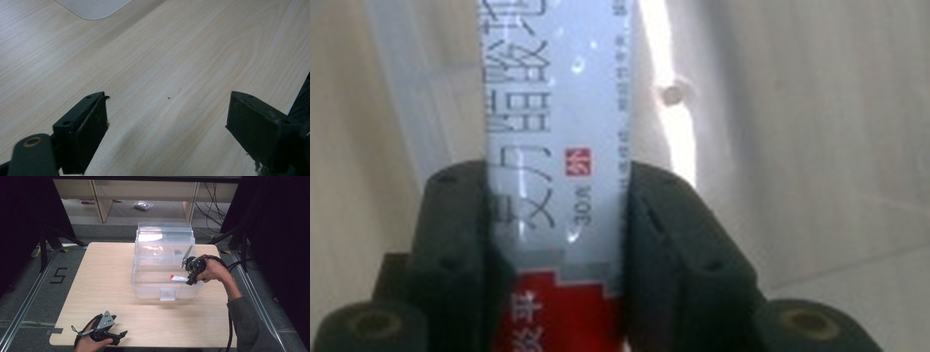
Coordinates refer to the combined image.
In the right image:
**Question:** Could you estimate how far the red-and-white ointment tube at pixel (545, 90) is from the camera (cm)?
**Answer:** approx. 7.8 centimetres

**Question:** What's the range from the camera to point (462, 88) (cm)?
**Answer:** approx. 21.6 centimetres

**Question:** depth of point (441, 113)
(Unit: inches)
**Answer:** approx. 8.5 inches

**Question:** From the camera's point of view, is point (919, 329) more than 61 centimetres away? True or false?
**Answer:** false

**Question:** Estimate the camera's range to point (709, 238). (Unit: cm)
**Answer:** approx. 8.3 centimetres

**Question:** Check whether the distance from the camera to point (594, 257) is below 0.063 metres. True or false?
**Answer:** false

